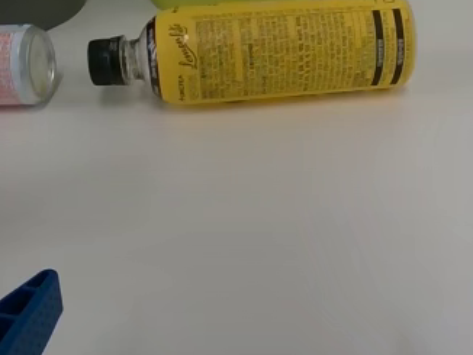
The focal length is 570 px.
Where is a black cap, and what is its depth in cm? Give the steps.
Pixel: (105, 63)
Edges: (104, 40), (106, 85)
Size in the image = sqrt((106 - 104)**2 + (85 - 40)**2) = 45 px
Physical size ~ 2.8 cm
Depth = focal length * physical size / size in the image = 570 * 2.8 / 45 = 35.5 cm
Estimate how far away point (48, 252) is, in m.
0.272
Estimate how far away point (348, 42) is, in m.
0.351
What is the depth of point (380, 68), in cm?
36.0
